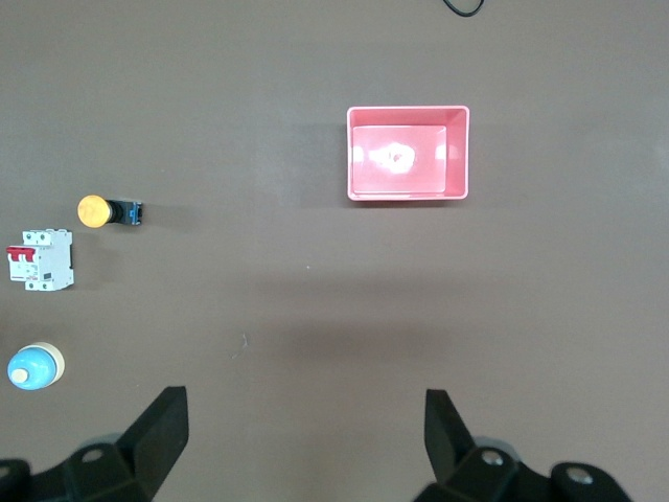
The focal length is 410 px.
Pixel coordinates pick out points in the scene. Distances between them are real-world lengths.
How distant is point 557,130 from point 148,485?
0.602m

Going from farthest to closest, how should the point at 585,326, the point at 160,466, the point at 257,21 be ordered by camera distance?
the point at 585,326 > the point at 257,21 > the point at 160,466

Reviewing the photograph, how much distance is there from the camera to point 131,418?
589 millimetres

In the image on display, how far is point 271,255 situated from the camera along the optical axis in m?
0.563

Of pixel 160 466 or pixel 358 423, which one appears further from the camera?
pixel 358 423

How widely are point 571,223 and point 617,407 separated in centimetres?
28.3

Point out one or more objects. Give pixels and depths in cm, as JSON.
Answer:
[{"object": "pink-red box", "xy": [409, 157], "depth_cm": 54.6}]

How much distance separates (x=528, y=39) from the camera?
0.531m

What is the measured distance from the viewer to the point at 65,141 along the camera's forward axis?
544 millimetres

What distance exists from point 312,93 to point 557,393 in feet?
1.808

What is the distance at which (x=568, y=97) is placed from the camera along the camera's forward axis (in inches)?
21.25

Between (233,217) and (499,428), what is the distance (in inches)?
19.31

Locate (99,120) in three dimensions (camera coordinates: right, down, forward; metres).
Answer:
(-0.320, -0.178, 0.541)

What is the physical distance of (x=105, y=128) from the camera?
1.779ft

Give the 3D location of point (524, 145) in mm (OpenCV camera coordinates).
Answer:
(254, -145, 547)

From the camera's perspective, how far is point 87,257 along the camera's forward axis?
56.2 centimetres

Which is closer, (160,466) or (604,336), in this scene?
(160,466)

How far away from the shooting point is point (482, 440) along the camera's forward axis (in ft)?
1.944
